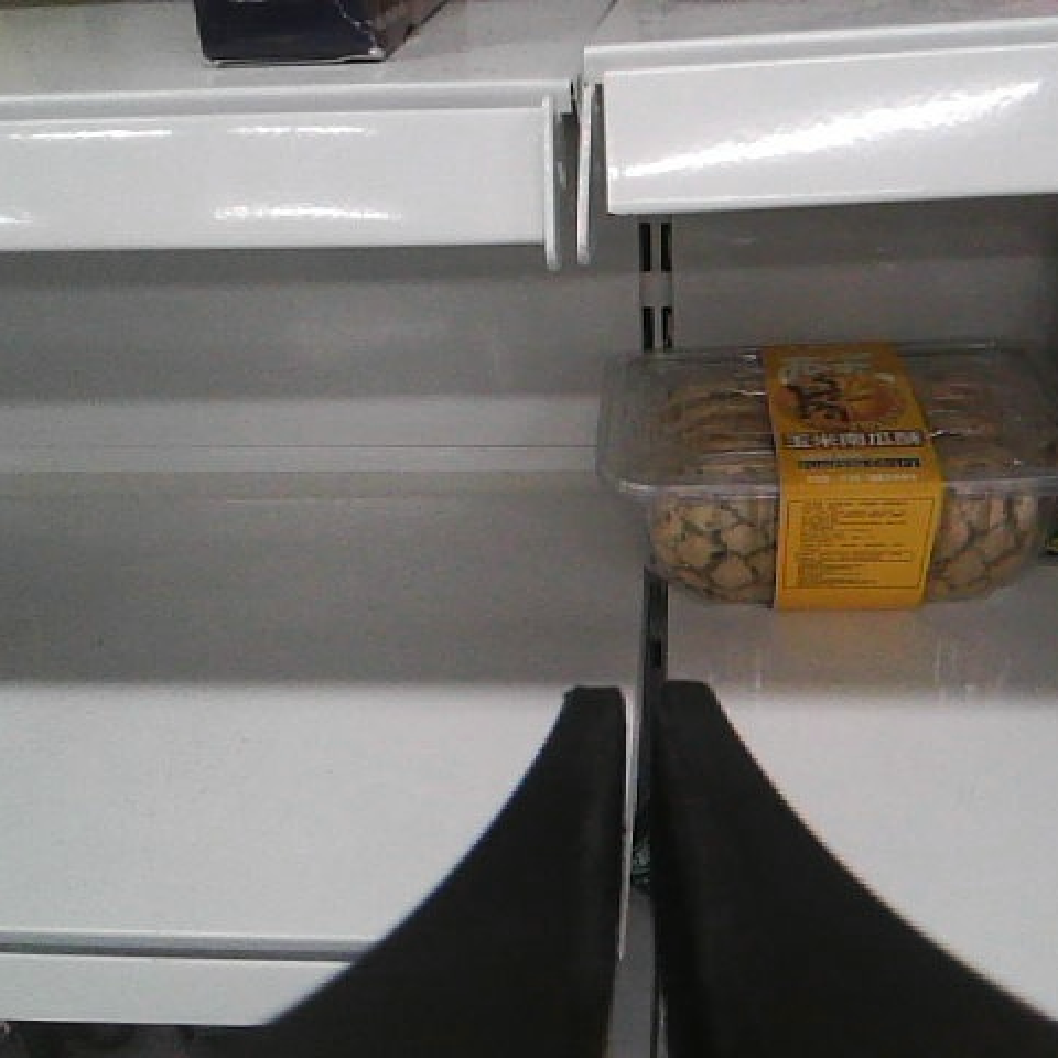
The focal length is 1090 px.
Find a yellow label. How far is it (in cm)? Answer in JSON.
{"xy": [860, 474], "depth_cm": 49.0}
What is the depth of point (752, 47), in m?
0.22
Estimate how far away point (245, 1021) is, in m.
0.40
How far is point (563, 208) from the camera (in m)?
0.24
